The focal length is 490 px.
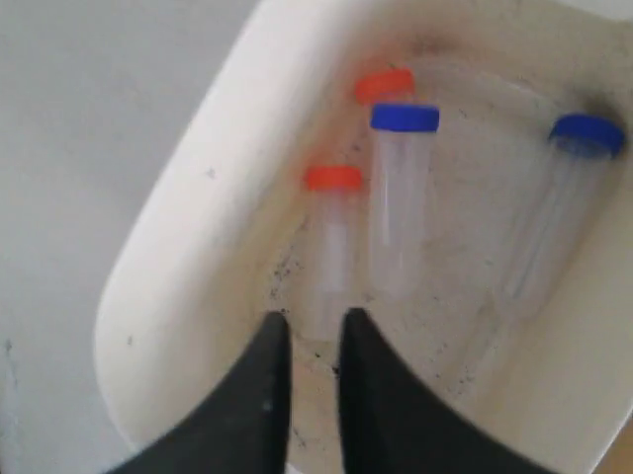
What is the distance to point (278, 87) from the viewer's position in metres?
0.239

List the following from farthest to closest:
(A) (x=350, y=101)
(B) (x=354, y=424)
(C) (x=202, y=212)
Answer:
1. (A) (x=350, y=101)
2. (C) (x=202, y=212)
3. (B) (x=354, y=424)

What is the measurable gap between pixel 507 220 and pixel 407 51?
0.121 meters

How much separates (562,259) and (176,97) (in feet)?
0.937

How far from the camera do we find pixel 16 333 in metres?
0.389

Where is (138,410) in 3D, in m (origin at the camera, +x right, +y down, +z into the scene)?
(-0.074, 0.082, 0.206)

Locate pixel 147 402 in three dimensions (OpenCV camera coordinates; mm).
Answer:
(-72, 81, 213)

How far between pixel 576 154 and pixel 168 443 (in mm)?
282

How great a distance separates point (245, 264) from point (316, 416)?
0.324 feet

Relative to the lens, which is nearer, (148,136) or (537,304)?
(537,304)

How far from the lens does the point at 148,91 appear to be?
14.91 inches

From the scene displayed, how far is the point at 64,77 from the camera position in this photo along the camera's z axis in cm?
40.7

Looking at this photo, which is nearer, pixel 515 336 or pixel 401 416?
pixel 401 416

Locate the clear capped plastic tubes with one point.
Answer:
(401,202)

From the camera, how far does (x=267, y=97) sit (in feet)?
0.773

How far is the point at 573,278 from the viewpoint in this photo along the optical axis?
27.2cm

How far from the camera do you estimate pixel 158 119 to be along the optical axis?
0.373 m

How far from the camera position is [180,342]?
9.79 inches
